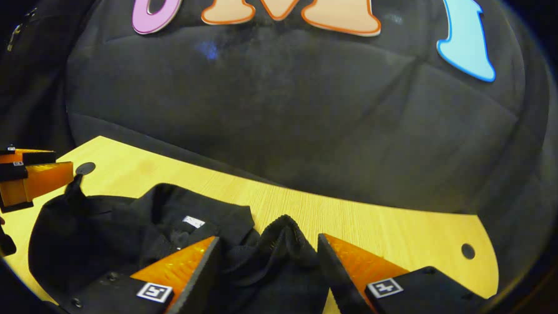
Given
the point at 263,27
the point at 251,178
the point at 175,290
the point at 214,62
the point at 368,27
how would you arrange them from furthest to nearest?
1. the point at 251,178
2. the point at 214,62
3. the point at 263,27
4. the point at 368,27
5. the point at 175,290

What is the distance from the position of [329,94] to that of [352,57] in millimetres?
95

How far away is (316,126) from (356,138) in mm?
80

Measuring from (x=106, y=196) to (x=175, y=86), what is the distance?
1.082ft

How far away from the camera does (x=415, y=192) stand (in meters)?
0.374

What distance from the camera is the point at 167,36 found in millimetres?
371

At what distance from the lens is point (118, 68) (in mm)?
404

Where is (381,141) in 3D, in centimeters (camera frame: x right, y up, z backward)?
(19.8, 3.6, -36.2)

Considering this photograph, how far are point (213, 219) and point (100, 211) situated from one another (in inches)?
6.67

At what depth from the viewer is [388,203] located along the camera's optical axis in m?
0.399

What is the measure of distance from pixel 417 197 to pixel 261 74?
441 millimetres

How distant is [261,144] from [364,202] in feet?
0.872

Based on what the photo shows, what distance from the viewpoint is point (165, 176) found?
33.0cm

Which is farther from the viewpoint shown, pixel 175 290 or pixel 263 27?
pixel 263 27

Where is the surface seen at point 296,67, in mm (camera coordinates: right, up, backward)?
(35, 191, -352)

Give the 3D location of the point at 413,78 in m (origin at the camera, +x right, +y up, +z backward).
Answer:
(0.252, 0.169, -0.300)

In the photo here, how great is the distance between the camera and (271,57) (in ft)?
1.159

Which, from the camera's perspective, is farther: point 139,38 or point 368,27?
point 139,38

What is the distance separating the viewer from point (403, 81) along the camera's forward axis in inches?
12.13

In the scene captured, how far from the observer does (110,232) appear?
16.4 cm

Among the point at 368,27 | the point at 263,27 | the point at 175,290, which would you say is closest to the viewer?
the point at 175,290

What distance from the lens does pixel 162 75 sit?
0.423 metres

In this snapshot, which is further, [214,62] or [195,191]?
[214,62]
